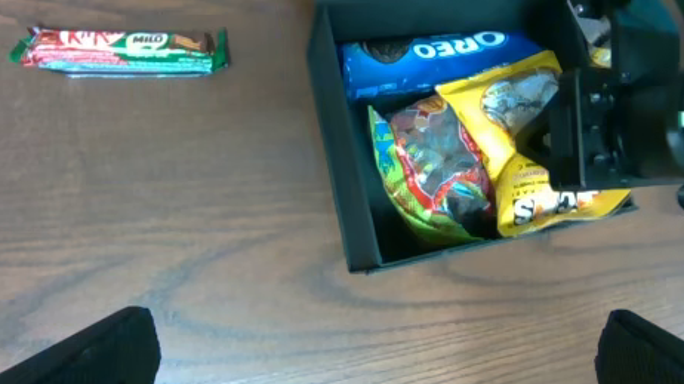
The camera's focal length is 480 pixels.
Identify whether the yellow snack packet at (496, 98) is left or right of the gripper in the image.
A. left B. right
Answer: B. right
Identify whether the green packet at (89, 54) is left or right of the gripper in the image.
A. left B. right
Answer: A. left
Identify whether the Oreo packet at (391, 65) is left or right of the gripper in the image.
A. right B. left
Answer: A. right
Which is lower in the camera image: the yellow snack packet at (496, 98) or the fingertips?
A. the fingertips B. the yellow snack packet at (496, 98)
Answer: A. the fingertips
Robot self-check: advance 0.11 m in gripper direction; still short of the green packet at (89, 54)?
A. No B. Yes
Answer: B. Yes
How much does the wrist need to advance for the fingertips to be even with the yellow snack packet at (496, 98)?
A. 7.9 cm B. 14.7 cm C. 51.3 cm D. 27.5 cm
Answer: D. 27.5 cm
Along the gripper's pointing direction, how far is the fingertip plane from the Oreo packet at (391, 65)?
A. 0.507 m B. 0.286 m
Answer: B. 0.286 m
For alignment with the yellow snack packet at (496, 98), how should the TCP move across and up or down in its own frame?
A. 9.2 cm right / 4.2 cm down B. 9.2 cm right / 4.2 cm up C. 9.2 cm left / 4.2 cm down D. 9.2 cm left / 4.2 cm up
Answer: A. 9.2 cm right / 4.2 cm down
